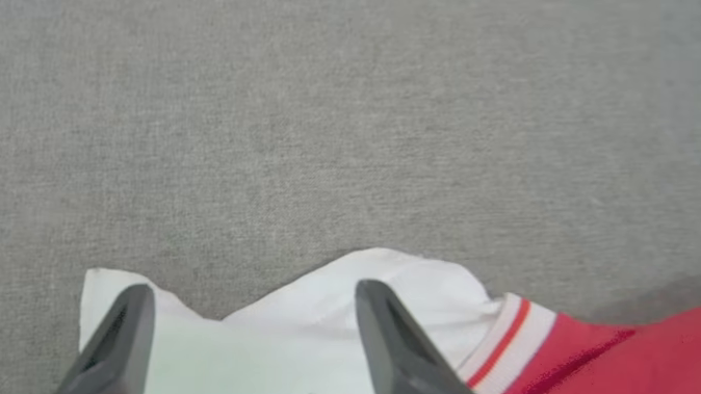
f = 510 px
Question: What is the depth value of the spot at pixel x=6, y=261, in millimeters?
Answer: 178 mm

Question: How far is the spot at pixel x=439, y=90 from me, looking through this camera, in millimeters?
Answer: 252 mm

Question: Does the camera see the spot at pixel x=193, y=248 from a shorter distance than the spot at pixel x=683, y=29?
Answer: yes

